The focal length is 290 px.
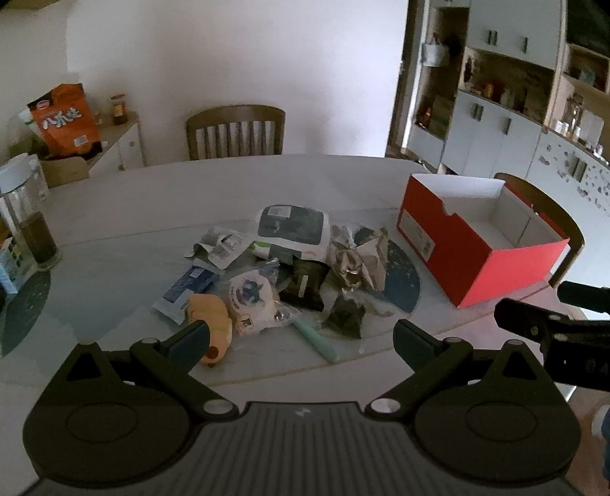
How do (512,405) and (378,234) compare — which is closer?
(512,405)

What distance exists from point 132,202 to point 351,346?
51.2 centimetres

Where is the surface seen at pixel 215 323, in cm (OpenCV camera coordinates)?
(-8.9, 6.8, 28.0)

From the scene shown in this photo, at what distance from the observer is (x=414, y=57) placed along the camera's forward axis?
2.339 meters

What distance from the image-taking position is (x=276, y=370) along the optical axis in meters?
0.284

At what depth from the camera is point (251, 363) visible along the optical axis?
0.287m

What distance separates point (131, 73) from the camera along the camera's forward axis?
88.2 centimetres

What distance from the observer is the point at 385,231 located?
0.380 metres

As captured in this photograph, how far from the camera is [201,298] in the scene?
0.965 ft

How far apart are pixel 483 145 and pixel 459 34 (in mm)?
1359

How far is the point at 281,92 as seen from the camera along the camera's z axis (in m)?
1.155

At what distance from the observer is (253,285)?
316mm

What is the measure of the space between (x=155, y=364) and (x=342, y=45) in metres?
1.419

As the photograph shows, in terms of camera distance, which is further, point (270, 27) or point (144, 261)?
point (270, 27)

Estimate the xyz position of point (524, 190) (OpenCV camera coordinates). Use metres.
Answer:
(0.795, -0.236, 0.779)

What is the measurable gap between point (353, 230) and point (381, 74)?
114.2 centimetres

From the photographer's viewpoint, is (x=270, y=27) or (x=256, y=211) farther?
(x=270, y=27)
